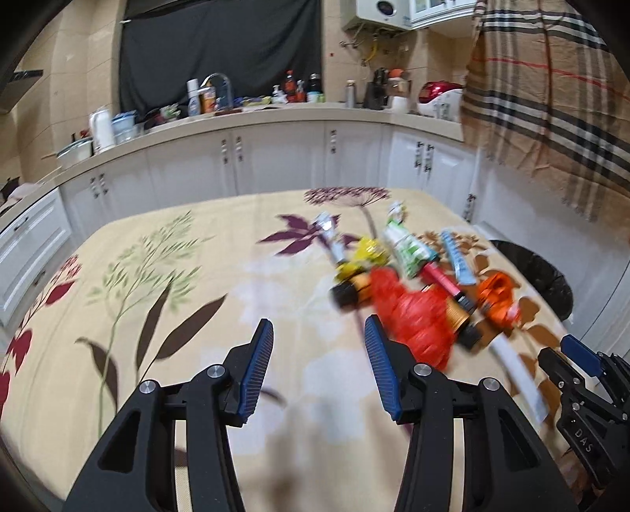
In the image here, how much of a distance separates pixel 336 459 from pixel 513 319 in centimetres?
19.0

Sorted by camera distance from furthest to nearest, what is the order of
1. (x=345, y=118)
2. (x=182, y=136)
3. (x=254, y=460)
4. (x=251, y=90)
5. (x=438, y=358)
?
(x=251, y=90) → (x=345, y=118) → (x=182, y=136) → (x=438, y=358) → (x=254, y=460)

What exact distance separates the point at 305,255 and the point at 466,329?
7.53 inches

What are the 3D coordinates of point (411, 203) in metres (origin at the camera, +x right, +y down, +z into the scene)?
(0.172, -0.113, 0.416)

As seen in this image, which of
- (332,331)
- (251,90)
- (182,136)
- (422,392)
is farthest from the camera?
(251,90)

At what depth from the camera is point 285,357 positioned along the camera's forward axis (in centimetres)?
17.5

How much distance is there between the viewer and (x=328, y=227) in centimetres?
31.0

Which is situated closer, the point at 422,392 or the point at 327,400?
the point at 422,392

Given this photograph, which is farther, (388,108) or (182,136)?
(388,108)

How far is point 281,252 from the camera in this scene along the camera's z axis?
28.9cm

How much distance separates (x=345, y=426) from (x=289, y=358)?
0.07m

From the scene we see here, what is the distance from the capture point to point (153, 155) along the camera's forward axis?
2.830ft

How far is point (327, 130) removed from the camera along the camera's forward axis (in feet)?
3.34

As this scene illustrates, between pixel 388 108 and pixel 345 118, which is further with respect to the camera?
pixel 388 108

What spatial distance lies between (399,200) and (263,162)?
2.697ft

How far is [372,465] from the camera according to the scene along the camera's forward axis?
107 mm

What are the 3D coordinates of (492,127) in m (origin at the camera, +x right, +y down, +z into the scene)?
(0.484, -0.382, 0.460)

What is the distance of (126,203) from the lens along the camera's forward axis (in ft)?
3.08

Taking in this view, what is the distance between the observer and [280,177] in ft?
3.65

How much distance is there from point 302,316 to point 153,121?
1.75 meters

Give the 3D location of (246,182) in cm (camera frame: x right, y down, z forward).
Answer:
(-34.9, -39.5, 108.2)

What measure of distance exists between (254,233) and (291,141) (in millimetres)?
864

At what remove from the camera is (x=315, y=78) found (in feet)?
4.24
